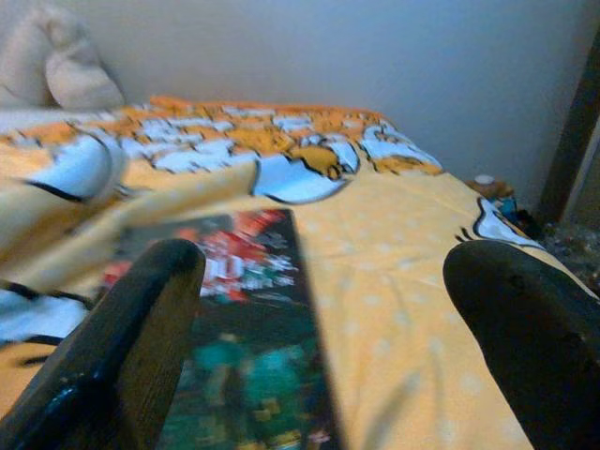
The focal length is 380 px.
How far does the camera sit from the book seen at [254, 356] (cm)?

approximately 20.9 cm

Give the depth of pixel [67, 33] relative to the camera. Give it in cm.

approximately 121.0 cm

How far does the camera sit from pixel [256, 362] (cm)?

approximately 20.6 cm

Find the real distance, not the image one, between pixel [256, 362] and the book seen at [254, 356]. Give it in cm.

approximately 0.4 cm

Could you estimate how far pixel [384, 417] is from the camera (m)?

approximately 0.187 m

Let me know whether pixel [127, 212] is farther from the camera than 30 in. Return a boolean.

false

